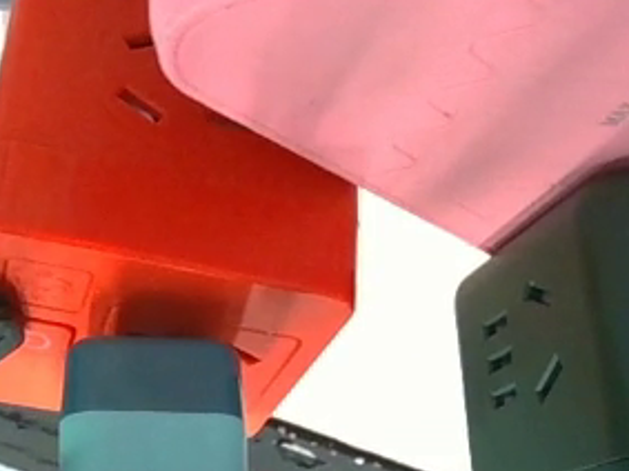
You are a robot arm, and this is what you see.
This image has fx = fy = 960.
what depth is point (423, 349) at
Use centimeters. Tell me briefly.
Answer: Looking through the camera, point (423, 349) is about 28.8 cm away.
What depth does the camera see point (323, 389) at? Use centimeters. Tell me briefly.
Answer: The scene depth at point (323, 389) is 31.9 cm.
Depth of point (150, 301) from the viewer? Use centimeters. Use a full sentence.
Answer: The estimated depth of point (150, 301) from the camera is 14.1 cm.
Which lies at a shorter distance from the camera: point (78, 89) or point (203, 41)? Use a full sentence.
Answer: Comparing how far point (78, 89) and point (203, 41) are from the camera, the nearer is point (203, 41).
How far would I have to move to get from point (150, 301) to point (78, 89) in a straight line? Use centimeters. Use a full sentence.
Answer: The real-world distance between point (150, 301) and point (78, 89) is approximately 3.3 cm.
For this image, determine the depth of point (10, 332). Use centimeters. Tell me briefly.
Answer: The depth of point (10, 332) is 14.3 cm.
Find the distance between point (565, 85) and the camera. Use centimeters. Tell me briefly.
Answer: Point (565, 85) is at a depth of 12.7 cm.
